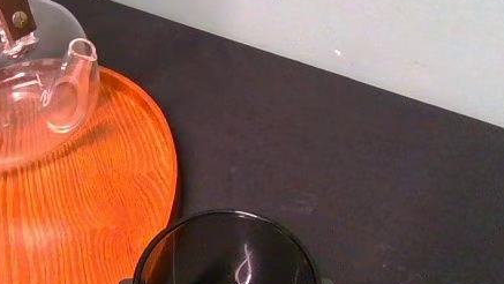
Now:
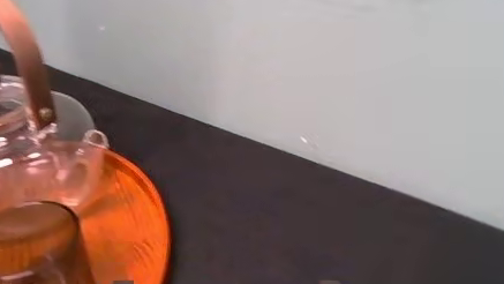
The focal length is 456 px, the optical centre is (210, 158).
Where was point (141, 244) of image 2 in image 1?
[145, 177]
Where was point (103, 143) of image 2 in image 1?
[91, 55]
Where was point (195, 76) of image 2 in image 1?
out of view
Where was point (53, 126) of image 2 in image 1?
[31, 36]
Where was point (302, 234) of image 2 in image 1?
[337, 165]
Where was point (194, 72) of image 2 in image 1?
out of view
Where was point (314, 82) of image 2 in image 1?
out of view
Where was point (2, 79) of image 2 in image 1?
out of view
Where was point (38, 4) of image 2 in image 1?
out of view
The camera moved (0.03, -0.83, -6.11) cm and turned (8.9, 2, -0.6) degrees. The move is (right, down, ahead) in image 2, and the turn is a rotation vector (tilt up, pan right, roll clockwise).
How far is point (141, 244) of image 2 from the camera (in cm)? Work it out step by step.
Same point in image 1: (145, 177)
Lens distortion: small
Corrected for the turn = (145, 177) rotated by (-8.9, -2, 0.6) degrees = (127, 249)
Disparity in x = 127 - 141 = -14 px
Pixels from centre = 127 - 210 = -83 px
Depth = (focal length · move right - pixels from centre · move ahead) / disparity = (456 · 0.03 - (-83) · (-6.11)) / (-14) = (13.68 - 507.13) / (-14) = -493.45 / (-14) = 35.2 cm
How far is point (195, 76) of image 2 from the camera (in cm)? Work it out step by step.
Same point in image 1: out of view, so can't triangulate
Depth by eye ≈ 51.5 cm
